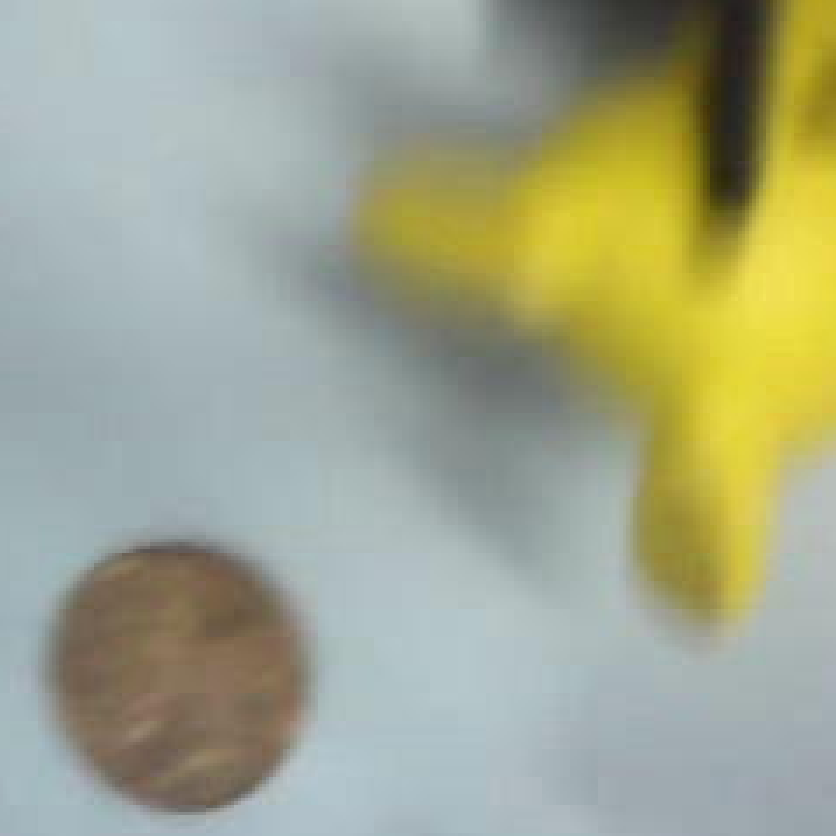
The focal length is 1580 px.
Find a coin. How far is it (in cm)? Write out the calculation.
Position in the image: (180, 659)
Endpoints: (178, 547), (178, 809)
Size in the image = 809 - 547 = 262 px
True size ~ 2.0 cm
Depth = focal length * true size / size in the image = 1580 * 2.0 / 262 = 12.1 cm
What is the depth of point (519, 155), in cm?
11.2
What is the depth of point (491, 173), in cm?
11.2
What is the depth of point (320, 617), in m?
0.116
